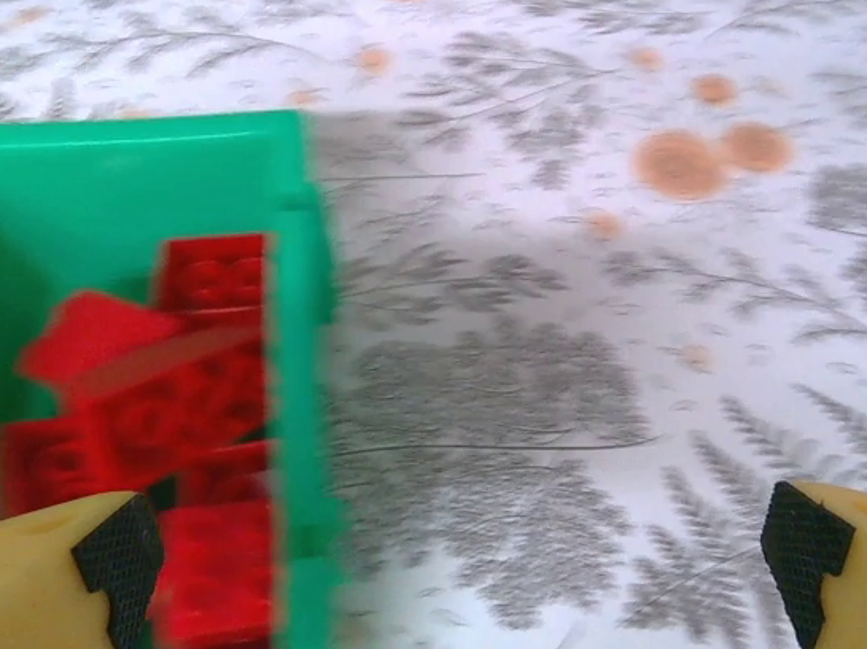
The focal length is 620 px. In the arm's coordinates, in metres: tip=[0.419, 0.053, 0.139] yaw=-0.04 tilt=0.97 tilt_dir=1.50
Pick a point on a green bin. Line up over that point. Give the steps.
Green bin: pixel (56, 209)
Spot straight below the gripper: (445, 585)
Gap right in the picture ≈ -0.126 m
Gap up in the picture ≈ 0.106 m
Picture right, in the arm's axes = (cos(yaw), sin(yaw)) = (cos(-0.04), sin(-0.04)) = (0.999, -0.040)
Picture up, in the arm's axes = (-sin(yaw), cos(yaw)) = (0.040, 0.999)
Move = gap right * picture right + gap up * picture up = -0.126 * (0.999, -0.040) + 0.106 * (0.040, 0.999) = (-0.122, 0.111) m
New position = tip + move = (0.419, 0.053) + (-0.122, 0.111) = (0.297, 0.164) m
Distance to move = sqrt((-0.122)^2 + 0.111^2) = 0.165 m
Lined up before moving (within 0.02 m)? 0.165 >= 0.02, so no
